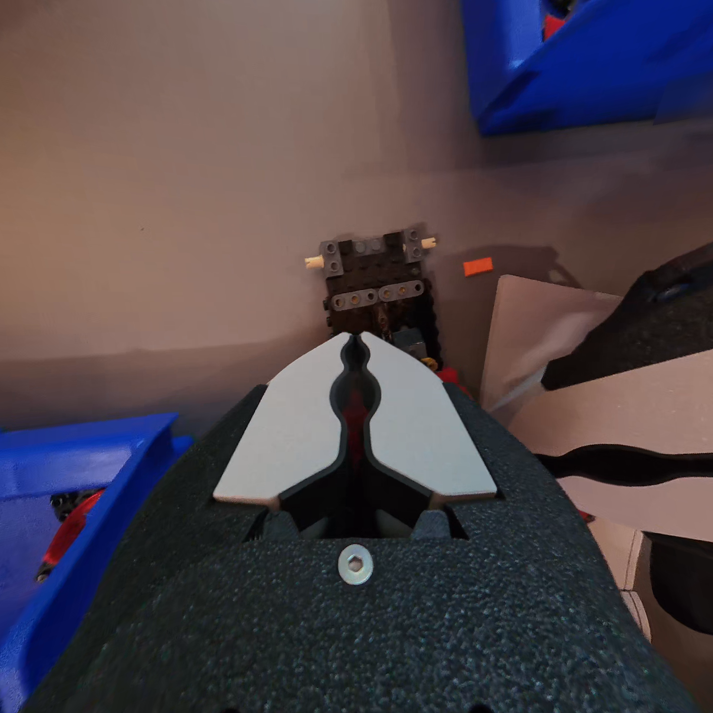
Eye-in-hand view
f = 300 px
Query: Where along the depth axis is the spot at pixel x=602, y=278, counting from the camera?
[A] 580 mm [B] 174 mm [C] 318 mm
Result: B
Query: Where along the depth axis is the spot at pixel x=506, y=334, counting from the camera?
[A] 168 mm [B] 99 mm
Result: A
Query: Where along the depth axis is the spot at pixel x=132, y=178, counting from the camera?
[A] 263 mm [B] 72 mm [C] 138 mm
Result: C
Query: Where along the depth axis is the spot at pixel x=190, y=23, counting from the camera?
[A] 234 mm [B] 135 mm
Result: B
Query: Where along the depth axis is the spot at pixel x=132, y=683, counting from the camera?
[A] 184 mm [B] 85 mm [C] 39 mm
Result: C
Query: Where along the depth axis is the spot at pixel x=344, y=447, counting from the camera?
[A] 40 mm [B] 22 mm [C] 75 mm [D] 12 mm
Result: C
